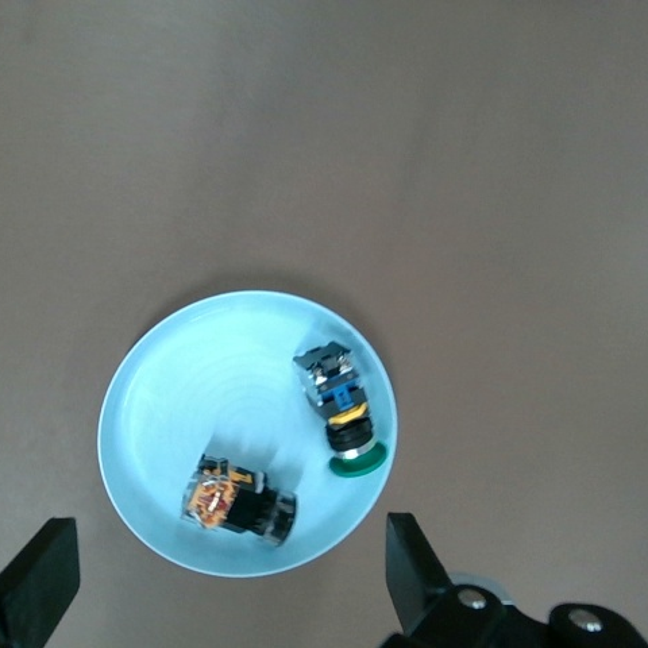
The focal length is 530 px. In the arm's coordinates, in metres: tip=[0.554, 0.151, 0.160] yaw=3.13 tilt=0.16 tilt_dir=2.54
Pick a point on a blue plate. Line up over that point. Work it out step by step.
Blue plate: pixel (207, 384)
Where the gripper would land: (214, 382)
Gap right in the image ≈ -0.005 m
Gap up in the image ≈ -0.001 m
Image right, in the arm's axes = (cos(yaw), sin(yaw)) = (cos(3.13), sin(3.13)) = (-1.000, 0.012)
Image up, in the arm's axes = (-sin(yaw), cos(yaw)) = (-0.012, -1.000)
Move = gap right × image right + gap up × image up = -0.005 × (-1.000, 0.012) + (-0.001) × (-0.012, -1.000) = (0.005, 0.001) m
Goal = tip + move = (0.554, 0.151) + (0.005, 0.001) = (0.559, 0.152) m
Distance to move = √(0.005² + 0.001²) = 0.005 m
Lined up before moving (within 0.02 m)? 0.005 < 0.02, so yes
